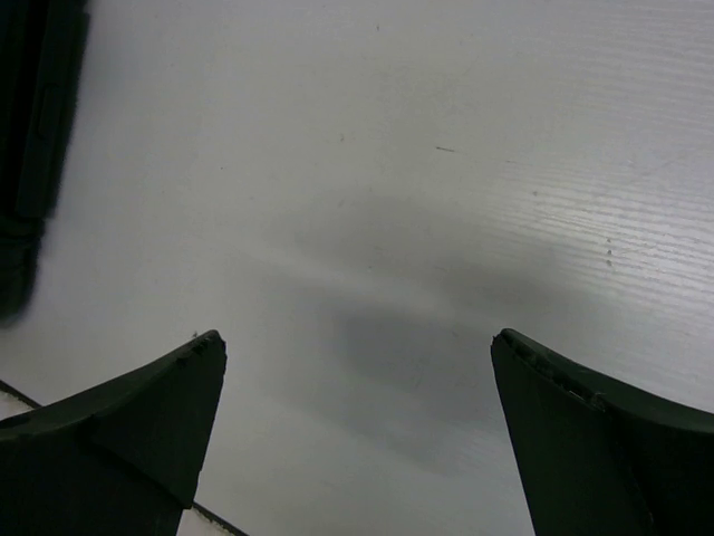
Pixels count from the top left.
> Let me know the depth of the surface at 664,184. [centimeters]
Maybe 19.2 centimeters.
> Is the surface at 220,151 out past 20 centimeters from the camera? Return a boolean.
true
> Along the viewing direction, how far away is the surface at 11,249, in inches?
The camera is 13.0 inches from the surface at 11,249.
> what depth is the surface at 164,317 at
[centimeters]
Maybe 31.1 centimeters.
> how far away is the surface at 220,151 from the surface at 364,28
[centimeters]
The distance is about 11.8 centimeters.
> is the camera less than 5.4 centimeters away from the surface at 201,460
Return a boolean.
false
